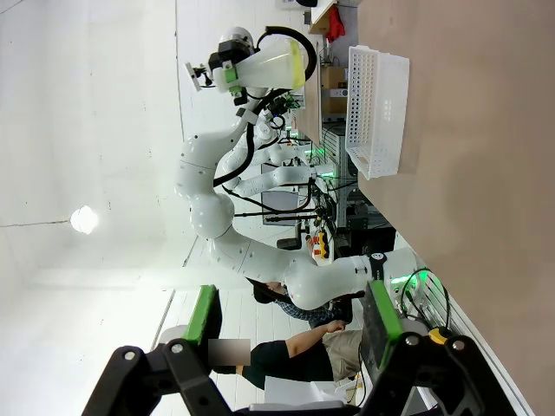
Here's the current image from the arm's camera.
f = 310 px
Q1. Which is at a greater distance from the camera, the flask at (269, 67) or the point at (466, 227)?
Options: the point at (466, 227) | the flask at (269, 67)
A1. the flask at (269, 67)

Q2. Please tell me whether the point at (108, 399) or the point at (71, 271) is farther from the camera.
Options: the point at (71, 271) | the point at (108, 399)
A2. the point at (71, 271)

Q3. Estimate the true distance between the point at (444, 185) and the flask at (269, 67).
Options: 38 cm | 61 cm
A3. 38 cm

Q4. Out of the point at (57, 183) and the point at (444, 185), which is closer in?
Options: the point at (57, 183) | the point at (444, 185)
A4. the point at (444, 185)

